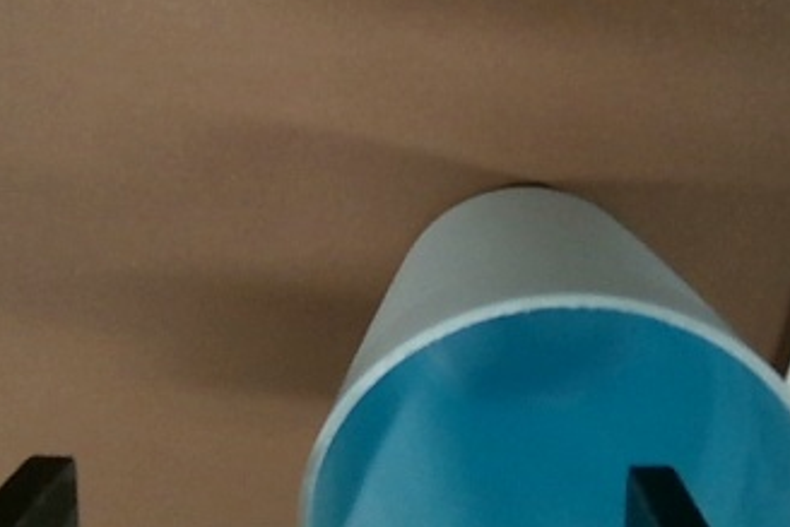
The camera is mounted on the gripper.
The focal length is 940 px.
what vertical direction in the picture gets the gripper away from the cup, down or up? down
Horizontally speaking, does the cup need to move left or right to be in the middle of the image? left
